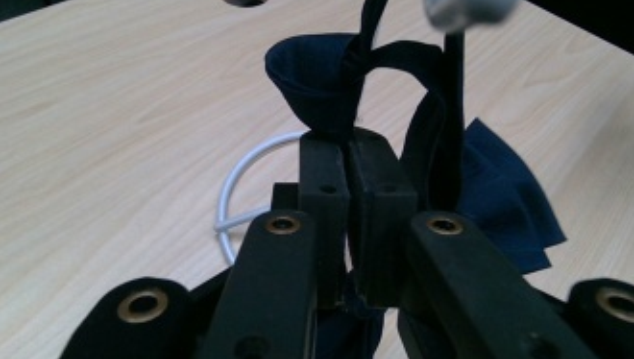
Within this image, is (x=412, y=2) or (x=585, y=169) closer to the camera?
(x=585, y=169)

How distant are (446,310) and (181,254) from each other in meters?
0.207

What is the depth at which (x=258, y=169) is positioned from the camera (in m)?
0.284

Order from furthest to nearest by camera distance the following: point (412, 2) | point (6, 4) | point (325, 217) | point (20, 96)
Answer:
point (6, 4) > point (412, 2) > point (20, 96) > point (325, 217)

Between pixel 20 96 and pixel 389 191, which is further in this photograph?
pixel 20 96

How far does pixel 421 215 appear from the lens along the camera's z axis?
0.081 meters

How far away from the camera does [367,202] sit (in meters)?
0.084

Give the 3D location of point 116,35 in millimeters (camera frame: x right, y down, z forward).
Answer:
(-173, -124, 351)

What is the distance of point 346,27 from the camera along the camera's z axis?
395 millimetres

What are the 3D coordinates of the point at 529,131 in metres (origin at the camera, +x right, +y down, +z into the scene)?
(0.172, -0.039, 0.338)

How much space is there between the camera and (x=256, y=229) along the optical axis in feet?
0.248

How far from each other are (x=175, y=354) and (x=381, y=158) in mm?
61

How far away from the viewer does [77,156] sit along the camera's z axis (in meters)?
0.274

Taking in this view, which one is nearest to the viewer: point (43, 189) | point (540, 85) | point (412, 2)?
point (43, 189)

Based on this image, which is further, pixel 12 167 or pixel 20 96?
pixel 20 96

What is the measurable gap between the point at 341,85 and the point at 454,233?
5.2cm

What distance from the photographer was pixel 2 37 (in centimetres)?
33.2

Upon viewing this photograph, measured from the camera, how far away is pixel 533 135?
1.100 ft

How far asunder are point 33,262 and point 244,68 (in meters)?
0.205

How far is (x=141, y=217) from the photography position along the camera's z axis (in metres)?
0.254

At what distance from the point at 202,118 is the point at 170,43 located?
0.095 metres

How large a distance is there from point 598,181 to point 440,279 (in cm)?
31.4

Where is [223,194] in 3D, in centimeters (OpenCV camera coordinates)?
(-5.9, 1.0, 26.5)
